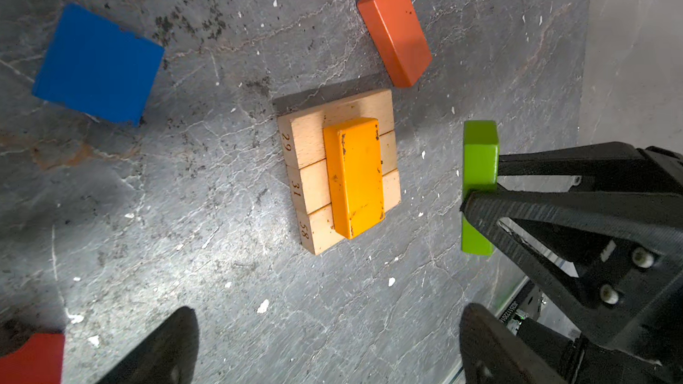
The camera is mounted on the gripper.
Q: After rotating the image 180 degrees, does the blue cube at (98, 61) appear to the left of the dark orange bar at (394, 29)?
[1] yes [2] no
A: [2]
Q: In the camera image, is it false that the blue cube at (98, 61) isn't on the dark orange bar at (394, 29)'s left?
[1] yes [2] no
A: [1]
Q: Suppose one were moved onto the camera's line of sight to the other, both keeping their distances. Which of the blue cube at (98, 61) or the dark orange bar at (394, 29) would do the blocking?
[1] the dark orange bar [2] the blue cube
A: [2]
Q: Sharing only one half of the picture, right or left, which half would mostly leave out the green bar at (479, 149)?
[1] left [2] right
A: [1]
